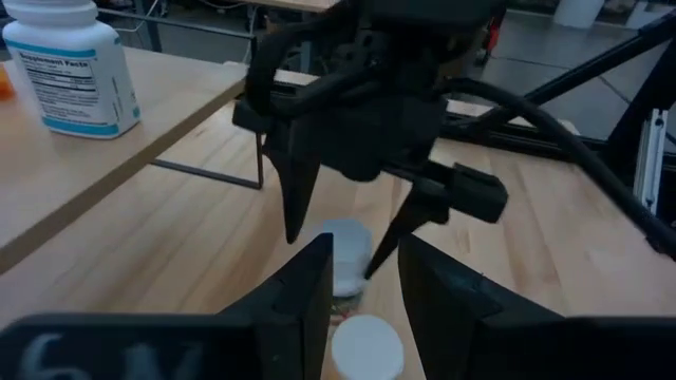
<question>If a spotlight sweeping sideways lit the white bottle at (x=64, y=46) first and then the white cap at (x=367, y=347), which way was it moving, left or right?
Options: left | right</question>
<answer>right</answer>
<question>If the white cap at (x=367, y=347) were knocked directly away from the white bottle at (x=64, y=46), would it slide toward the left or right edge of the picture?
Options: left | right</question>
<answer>right</answer>
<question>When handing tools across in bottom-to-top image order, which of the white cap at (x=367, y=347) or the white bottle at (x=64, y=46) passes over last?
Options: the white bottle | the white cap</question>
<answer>the white bottle</answer>
